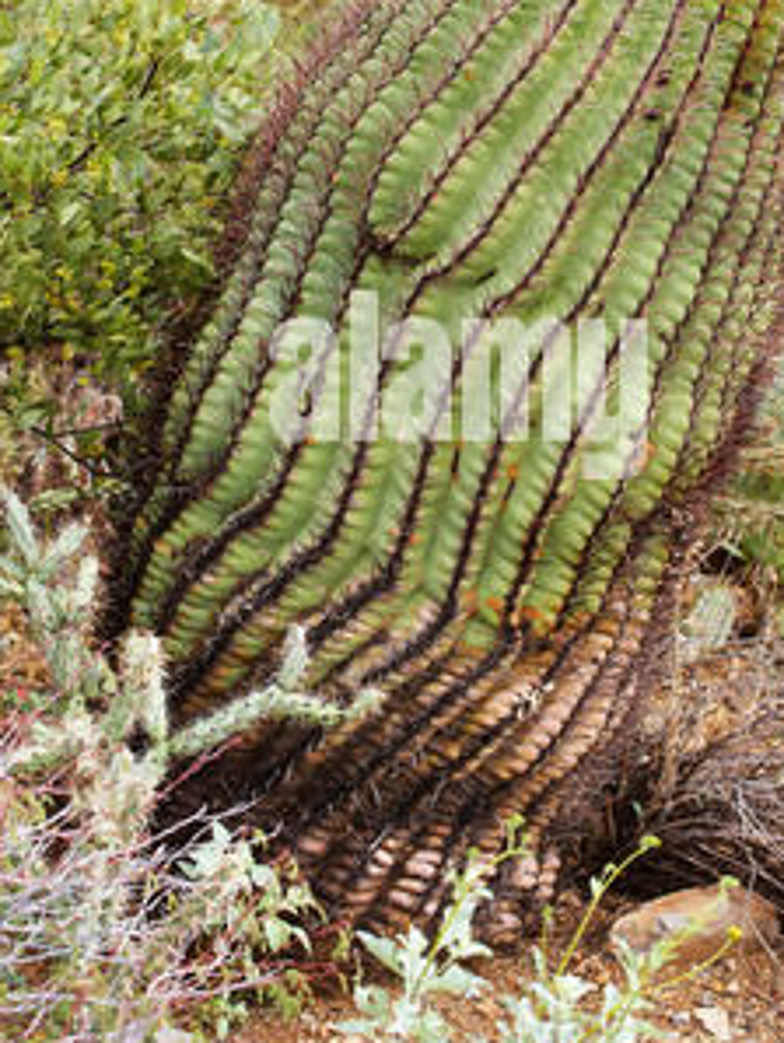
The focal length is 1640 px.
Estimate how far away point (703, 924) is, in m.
2.459
